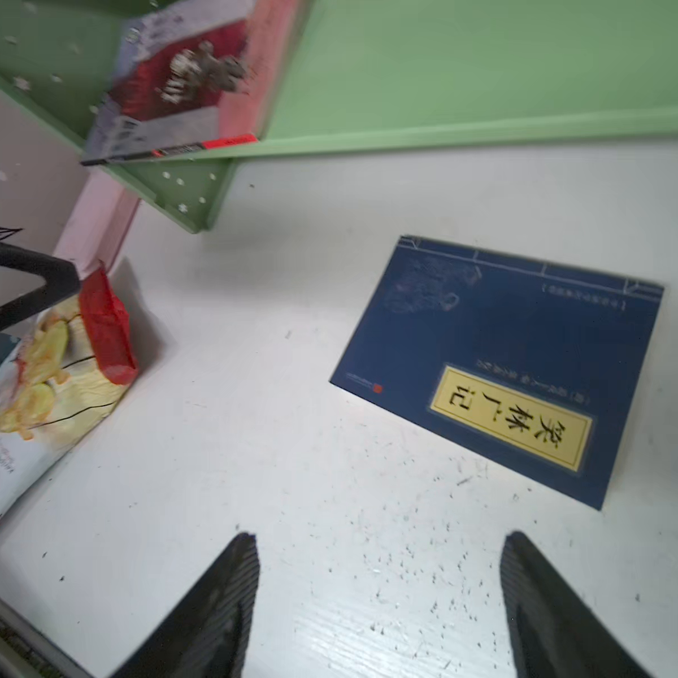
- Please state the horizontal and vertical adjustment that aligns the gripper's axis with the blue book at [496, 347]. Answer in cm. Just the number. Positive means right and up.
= +7.8, -3.4
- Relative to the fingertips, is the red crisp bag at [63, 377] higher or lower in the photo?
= higher
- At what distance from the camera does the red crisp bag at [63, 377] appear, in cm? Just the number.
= 36.7
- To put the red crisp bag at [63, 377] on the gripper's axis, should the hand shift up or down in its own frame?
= down
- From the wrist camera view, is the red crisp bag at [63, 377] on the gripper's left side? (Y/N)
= Y
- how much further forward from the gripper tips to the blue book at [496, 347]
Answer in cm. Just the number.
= 16.5
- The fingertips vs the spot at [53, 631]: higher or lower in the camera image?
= higher
